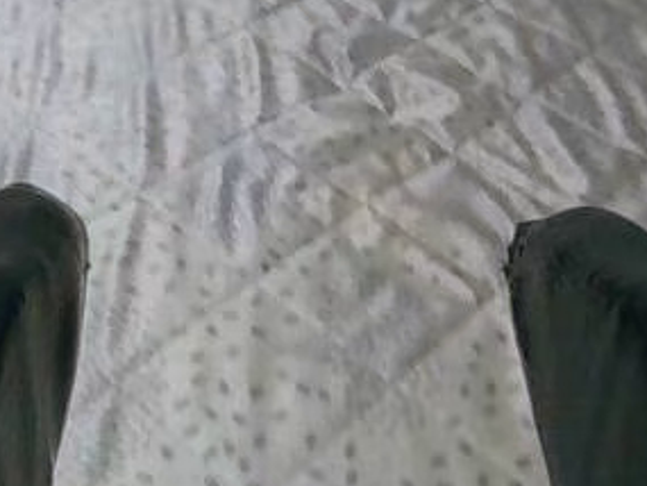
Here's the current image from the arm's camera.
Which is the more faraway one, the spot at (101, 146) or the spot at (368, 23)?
the spot at (368, 23)
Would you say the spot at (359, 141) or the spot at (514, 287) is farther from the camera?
the spot at (359, 141)
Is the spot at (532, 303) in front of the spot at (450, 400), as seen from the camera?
yes
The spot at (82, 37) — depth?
~64.7cm
